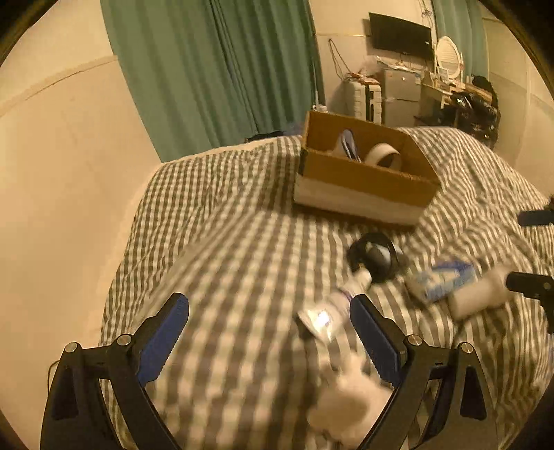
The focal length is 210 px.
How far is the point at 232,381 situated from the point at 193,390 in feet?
0.090

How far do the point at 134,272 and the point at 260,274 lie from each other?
12.21 inches

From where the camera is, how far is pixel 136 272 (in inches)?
14.01

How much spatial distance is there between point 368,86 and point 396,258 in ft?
6.122

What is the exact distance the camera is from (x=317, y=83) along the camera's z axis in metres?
1.775

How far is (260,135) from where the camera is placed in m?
2.250

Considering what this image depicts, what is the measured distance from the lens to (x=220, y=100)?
1.472 metres

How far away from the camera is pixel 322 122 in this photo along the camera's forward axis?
0.371m

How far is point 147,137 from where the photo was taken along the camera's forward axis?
0.710m

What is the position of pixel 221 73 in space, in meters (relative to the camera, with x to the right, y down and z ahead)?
(-0.453, -1.559, 1.561)

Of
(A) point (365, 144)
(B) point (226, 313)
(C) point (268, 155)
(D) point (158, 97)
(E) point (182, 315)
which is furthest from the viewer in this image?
(D) point (158, 97)

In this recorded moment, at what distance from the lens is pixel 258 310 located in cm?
15.6

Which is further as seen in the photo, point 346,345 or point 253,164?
point 253,164

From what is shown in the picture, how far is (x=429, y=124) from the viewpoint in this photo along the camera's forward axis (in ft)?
3.668

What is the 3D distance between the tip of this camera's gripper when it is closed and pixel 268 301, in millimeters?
39

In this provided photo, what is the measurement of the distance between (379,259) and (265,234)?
5.38 inches

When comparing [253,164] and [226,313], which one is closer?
[226,313]

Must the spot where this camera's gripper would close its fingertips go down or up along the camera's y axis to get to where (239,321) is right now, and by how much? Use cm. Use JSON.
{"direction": "down", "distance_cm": 2.7}

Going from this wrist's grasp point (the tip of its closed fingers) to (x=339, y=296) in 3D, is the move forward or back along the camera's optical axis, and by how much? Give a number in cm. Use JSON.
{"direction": "forward", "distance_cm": 4.7}

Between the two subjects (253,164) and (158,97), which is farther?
(158,97)

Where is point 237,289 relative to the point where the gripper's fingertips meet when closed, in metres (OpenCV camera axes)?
(-0.026, 0.009, 0.040)

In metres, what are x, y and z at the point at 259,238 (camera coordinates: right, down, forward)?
(-0.010, 0.002, 0.242)

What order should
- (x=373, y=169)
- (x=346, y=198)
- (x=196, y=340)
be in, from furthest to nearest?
(x=346, y=198) > (x=373, y=169) > (x=196, y=340)

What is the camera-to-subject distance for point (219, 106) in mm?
1469

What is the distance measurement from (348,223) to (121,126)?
30.86 inches

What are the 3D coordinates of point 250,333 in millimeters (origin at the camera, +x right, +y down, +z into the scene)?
(-13, 69, 139)

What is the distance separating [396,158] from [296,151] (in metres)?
0.220
